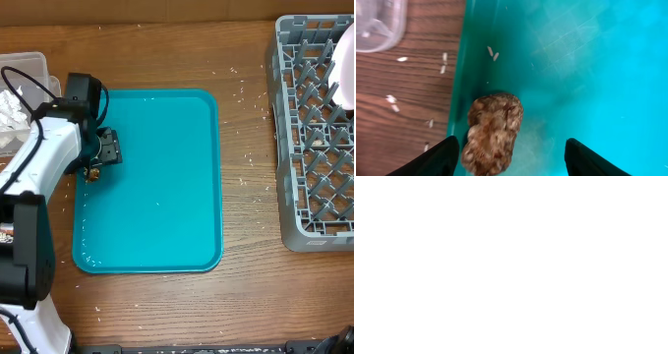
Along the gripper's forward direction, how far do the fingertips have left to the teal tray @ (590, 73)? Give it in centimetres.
around 4.0 centimetres

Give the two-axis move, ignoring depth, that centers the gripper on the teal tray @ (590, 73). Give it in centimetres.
right 5.9 centimetres / up 3.1 centimetres

